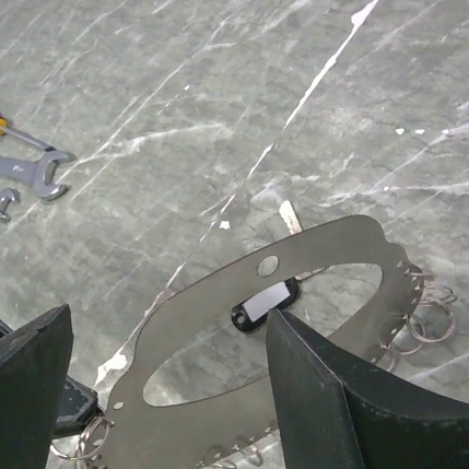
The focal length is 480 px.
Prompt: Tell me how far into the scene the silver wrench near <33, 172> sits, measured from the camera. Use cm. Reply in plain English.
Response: I'd estimate 45.1 centimeters.

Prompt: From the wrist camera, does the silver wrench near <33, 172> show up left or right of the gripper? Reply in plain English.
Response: I'm going with left.

